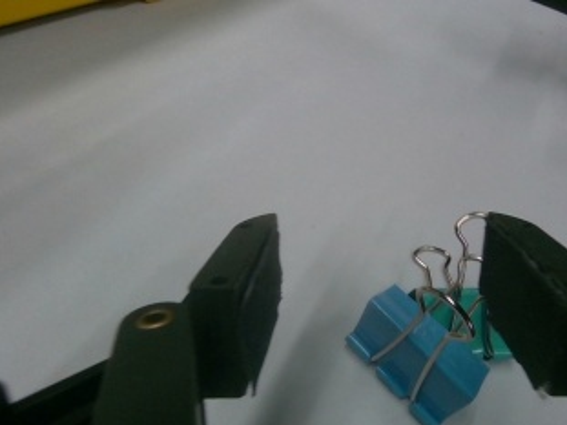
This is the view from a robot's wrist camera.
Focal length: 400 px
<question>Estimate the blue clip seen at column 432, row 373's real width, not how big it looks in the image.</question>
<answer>4 cm.</answer>
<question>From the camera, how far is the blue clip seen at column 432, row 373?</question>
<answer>12 cm.</answer>
